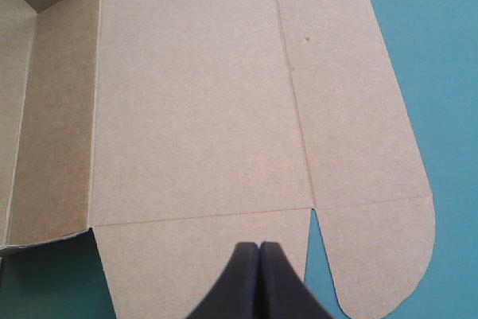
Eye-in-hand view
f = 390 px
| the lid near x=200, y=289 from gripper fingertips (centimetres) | 18.0 |
